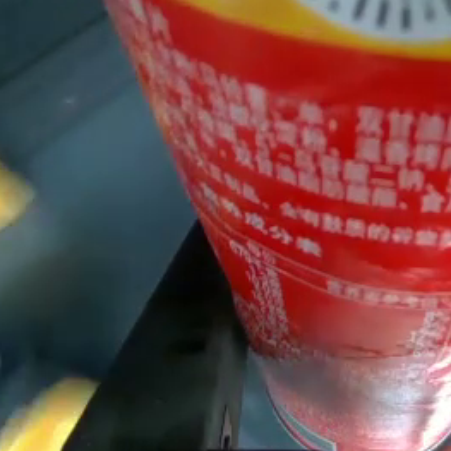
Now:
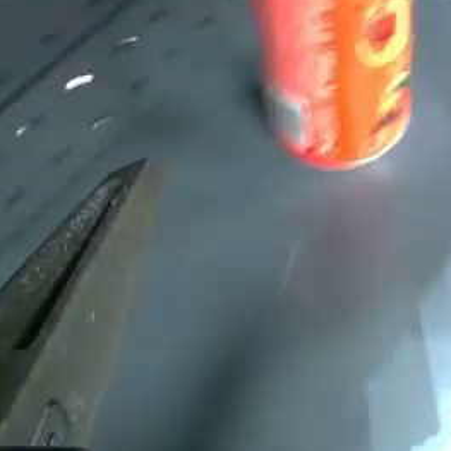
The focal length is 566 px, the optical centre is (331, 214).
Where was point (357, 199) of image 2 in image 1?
hidden
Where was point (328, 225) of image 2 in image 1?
hidden
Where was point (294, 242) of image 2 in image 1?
hidden
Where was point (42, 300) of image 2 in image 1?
on the gripper
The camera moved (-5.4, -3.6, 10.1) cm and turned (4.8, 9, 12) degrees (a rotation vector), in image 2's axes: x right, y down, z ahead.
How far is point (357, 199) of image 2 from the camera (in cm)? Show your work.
Same point in image 1: hidden, so can't triangulate
Depth by eye ≈ 23.7 cm
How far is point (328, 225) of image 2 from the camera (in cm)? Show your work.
Same point in image 1: hidden, so can't triangulate
Depth by eye ≈ 23.2 cm
